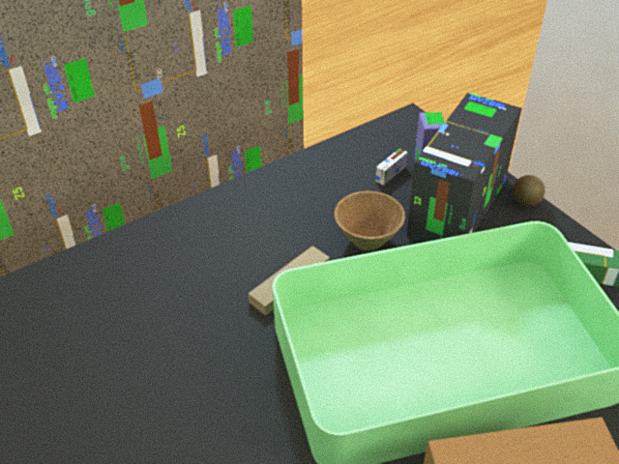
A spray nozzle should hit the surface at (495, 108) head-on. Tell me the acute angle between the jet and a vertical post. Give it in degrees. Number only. 0
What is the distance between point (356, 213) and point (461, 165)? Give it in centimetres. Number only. 14.7
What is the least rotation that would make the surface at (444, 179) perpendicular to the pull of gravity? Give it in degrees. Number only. 90
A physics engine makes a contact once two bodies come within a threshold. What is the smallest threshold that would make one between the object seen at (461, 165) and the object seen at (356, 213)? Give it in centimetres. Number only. 0.7
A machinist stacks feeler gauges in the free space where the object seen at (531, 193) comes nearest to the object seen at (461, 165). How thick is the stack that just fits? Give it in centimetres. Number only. 1.7
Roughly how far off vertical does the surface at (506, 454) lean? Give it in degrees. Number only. 90
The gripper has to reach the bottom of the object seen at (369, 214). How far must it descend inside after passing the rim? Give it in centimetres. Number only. 3.9
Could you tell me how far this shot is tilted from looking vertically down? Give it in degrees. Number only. 46
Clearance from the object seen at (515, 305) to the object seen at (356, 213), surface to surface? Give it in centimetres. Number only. 4.0
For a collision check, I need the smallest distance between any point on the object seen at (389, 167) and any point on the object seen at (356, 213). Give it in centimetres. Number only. 6.7
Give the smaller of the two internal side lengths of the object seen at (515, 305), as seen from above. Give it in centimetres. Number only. 20.0
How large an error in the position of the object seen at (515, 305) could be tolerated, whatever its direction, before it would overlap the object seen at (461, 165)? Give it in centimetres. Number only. 2.8
